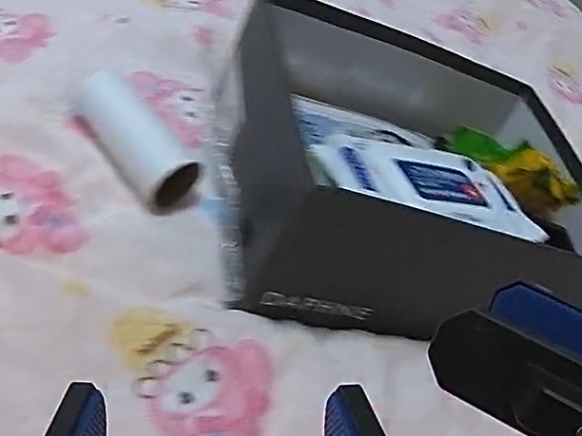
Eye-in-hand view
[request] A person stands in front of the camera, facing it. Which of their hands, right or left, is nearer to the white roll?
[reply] right
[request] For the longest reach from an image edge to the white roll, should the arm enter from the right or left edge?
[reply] right
